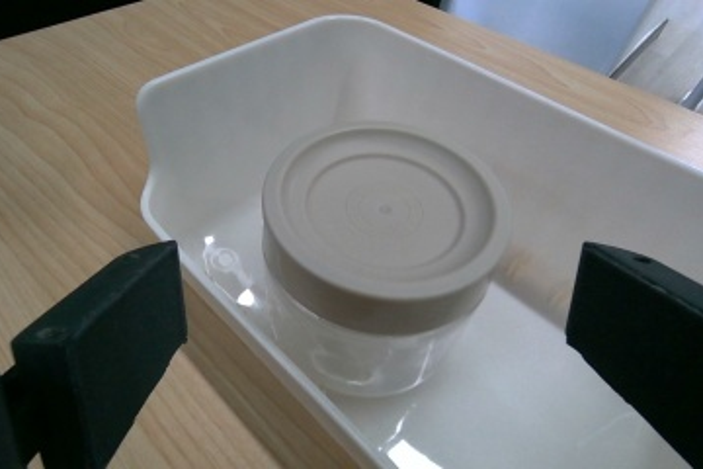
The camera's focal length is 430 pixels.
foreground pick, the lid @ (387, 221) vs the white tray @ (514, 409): The lid.
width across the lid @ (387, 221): 7.2 centimeters.
